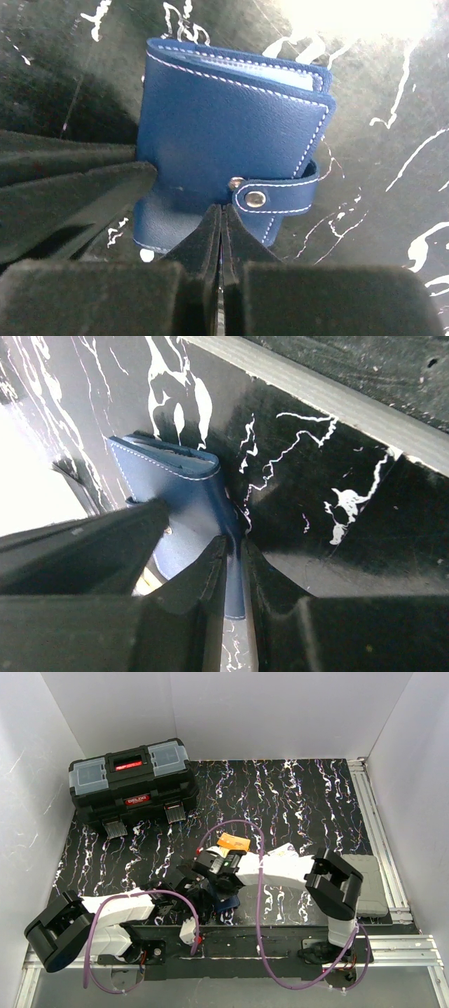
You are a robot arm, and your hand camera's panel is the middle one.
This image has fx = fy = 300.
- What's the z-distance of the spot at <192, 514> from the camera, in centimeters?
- Approximately 14.4 cm.
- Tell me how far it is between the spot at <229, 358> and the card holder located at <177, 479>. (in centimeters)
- Best guess: 5.4 cm.
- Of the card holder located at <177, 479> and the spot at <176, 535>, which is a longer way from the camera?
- I'd go with the spot at <176, 535>.
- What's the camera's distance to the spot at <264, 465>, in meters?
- It's roughly 0.109 m from the lens.
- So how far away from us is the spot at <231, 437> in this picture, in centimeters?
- 11.4 cm from the camera.
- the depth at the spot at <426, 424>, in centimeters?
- It's roughly 7.3 cm from the lens.
